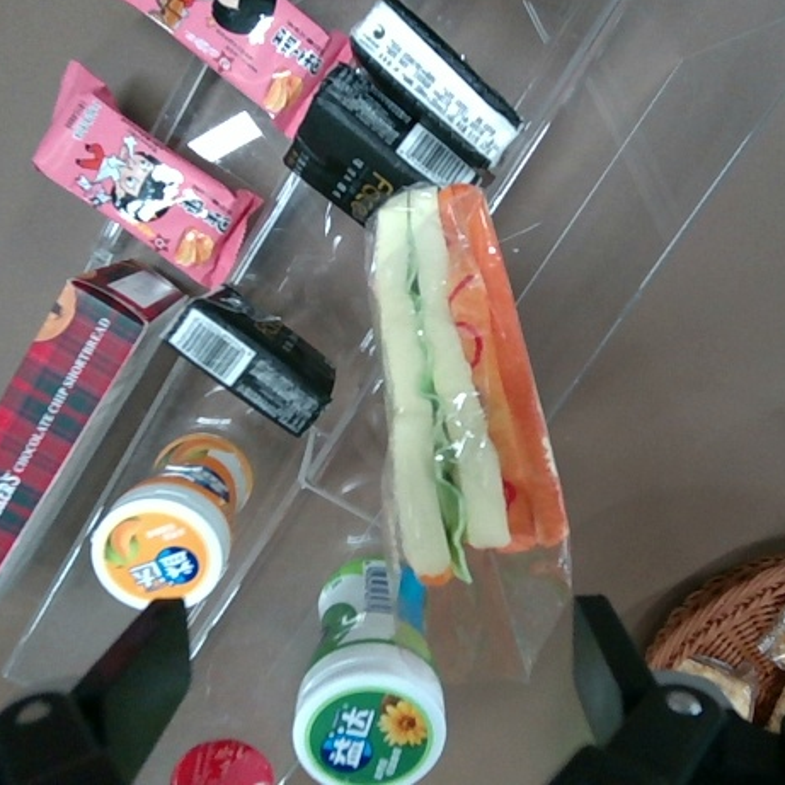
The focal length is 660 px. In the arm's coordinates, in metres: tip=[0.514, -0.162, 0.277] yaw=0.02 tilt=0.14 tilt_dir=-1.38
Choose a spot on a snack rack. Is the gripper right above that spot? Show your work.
Snack rack: pixel (668, 65)
Where the gripper would land: (391, 528)
Error right in the image ≈ 0.164 m
Error up in the image ≈ 0.168 m
Image right, in the arm's axes = (cos(yaw), sin(yaw)) = (cos(0.02), sin(0.02)) = (1.000, 0.020)
Image up, in the arm's axes = (-sin(yaw), cos(yaw)) = (-0.020, 1.000)
Move = error right × image right + error up × image up = 0.164 × (1.000, 0.020) + 0.168 × (-0.020, 1.000) = (0.161, 0.171) m
Goal = tip + move = (0.514, -0.162) + (0.161, 0.171) = (0.675, 0.009) m
Length of the move = √(0.161² + 0.171²) = 0.235 m
Lined up (within 0.02 m)? 0.235 ≥ 0.02, so no
